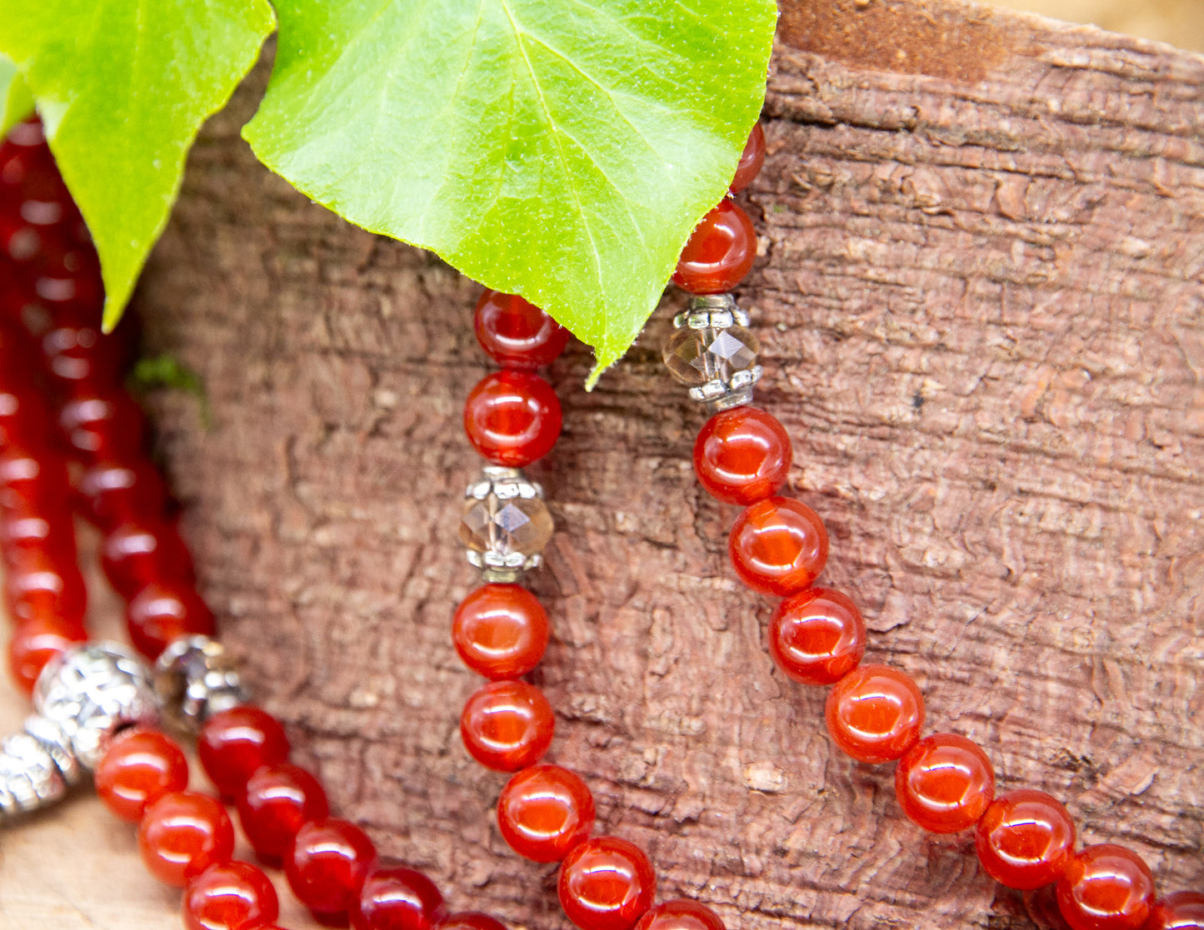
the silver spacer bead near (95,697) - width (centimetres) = 1.0
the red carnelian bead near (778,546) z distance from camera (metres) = 0.127
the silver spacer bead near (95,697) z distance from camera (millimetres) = 141
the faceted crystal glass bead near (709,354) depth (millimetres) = 128
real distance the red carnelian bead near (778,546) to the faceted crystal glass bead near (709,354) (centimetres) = 1.6
